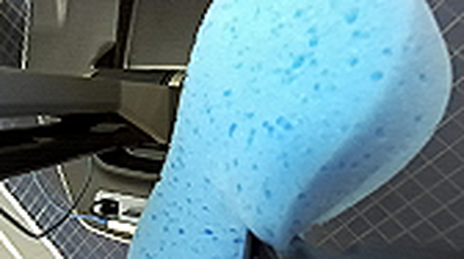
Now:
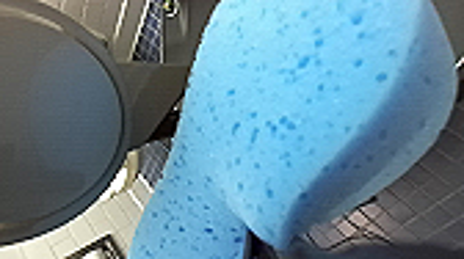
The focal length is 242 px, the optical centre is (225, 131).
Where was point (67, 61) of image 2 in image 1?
out of view
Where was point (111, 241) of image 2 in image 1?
out of view
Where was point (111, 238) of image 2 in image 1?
out of view
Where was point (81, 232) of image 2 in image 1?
out of view
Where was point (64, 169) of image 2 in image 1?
out of view
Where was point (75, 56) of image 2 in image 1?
out of view
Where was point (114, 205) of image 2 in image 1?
out of view
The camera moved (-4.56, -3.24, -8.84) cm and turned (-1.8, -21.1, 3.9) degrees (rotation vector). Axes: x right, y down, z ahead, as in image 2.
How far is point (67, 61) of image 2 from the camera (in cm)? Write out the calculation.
In image 1: out of view, so can't triangulate
Depth by eye ≈ 12.8 cm
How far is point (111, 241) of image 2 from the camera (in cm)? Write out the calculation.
In image 1: out of view, so can't triangulate
Depth by eye ≈ 101.3 cm
